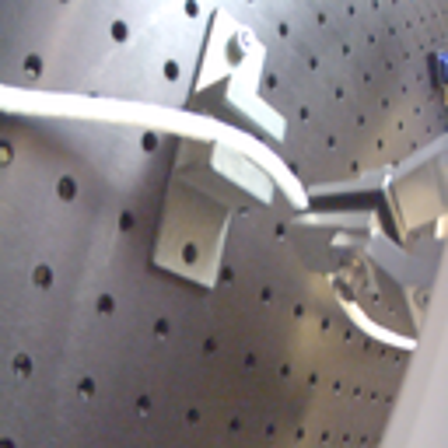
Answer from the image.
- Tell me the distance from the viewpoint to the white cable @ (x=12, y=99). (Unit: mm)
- 100 mm.
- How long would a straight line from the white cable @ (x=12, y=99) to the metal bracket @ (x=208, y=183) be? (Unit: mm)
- They're about 73 mm apart.
